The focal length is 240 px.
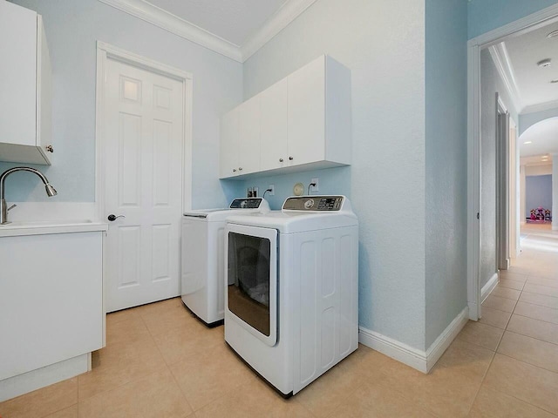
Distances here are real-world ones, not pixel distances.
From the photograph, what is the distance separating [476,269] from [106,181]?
132 inches

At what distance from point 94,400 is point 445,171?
246cm

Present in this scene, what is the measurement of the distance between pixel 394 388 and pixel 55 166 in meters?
2.83

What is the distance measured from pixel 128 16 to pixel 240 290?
271cm

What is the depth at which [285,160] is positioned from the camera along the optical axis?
6.55 ft

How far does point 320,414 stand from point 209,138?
2639mm

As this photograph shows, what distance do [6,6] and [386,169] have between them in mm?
2392

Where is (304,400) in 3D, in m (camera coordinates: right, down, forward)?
(0.13, 0.97, 1.22)

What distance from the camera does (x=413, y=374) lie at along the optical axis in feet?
4.59

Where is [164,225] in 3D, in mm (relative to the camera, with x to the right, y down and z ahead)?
(-1202, 178, 2523)

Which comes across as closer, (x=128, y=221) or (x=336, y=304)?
(x=336, y=304)

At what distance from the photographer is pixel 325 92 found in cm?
167

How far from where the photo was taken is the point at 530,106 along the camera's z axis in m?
4.32

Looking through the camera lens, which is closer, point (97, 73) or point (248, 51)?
point (97, 73)

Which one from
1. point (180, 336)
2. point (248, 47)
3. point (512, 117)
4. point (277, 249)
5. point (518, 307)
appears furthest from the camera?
point (512, 117)

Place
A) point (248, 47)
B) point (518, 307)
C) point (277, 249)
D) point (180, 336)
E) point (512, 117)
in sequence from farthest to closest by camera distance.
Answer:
point (512, 117) > point (248, 47) > point (518, 307) > point (180, 336) > point (277, 249)

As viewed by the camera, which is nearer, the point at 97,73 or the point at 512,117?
the point at 97,73

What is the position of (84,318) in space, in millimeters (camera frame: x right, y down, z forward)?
(-1133, 636, 1399)

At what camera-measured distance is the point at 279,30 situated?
2.49m

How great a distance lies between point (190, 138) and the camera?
2.64 m

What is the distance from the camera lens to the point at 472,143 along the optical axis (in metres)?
2.00

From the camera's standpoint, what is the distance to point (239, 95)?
307cm

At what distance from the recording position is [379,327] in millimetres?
1653
